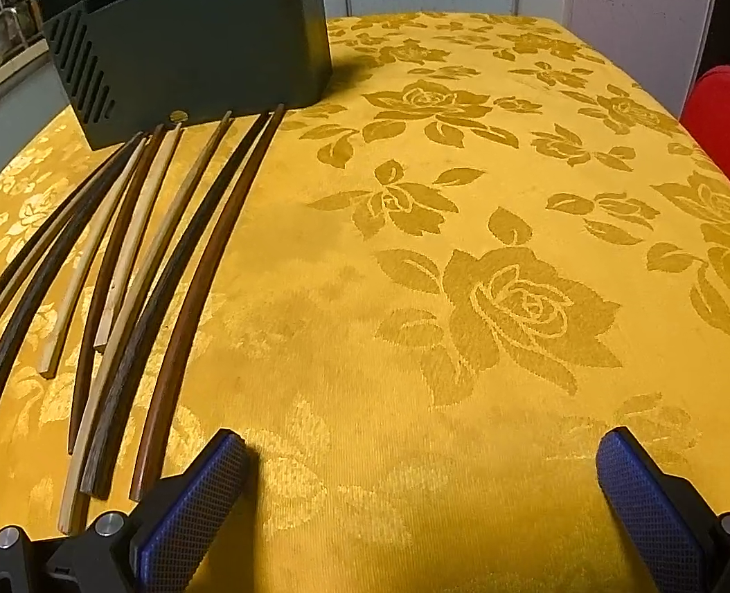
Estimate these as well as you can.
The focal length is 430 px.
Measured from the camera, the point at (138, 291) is 164 millimeters away.
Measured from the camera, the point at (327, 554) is 96 millimeters away.
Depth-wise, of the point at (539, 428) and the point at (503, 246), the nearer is the point at (539, 428).
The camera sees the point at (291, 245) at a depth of 175 millimeters.
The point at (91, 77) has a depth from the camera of 247 millimeters.
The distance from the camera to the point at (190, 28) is 227 millimeters.
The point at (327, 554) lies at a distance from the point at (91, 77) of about 346 millimeters.
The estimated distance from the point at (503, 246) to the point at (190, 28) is 246 millimeters.
